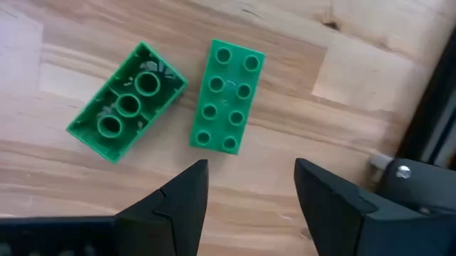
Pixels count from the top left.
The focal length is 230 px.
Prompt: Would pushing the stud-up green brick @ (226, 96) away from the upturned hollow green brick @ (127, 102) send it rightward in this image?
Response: Yes

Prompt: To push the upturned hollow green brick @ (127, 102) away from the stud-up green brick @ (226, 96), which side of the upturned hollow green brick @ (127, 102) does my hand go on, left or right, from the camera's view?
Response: Right

